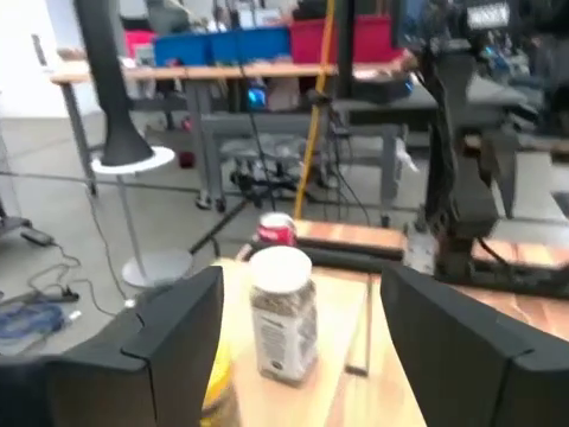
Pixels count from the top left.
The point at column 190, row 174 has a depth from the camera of 3.615 m.
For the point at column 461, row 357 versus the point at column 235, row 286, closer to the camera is the point at column 461, row 357.
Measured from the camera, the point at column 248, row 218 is 2.755 m away.
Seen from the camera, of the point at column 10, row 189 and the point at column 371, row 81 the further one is the point at column 10, row 189.
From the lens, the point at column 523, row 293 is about 0.632 m away.
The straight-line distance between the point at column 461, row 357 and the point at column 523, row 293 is 0.673 m.
